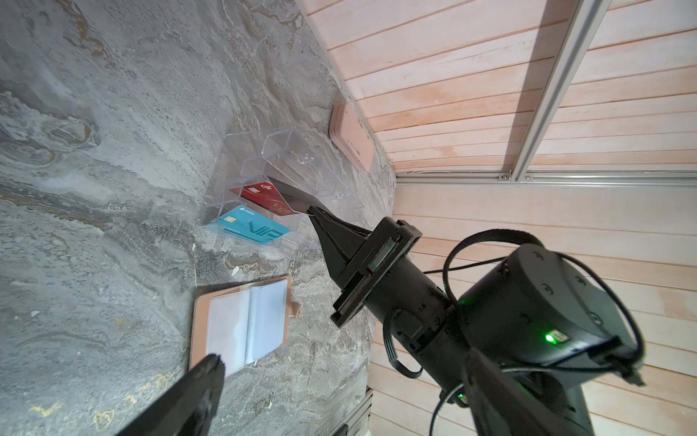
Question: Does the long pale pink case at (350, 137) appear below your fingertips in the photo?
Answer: No.

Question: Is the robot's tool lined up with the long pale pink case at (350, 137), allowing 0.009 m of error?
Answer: No.

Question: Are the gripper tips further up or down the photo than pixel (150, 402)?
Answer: Up.

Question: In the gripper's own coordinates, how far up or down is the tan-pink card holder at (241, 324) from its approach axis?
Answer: Down: 6.1 in.

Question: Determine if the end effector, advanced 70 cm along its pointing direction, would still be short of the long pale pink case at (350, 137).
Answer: No.

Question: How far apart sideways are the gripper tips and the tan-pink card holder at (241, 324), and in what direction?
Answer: Left: 4.9 in.

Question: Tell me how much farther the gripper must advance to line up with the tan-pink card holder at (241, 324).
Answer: 6.1 in.

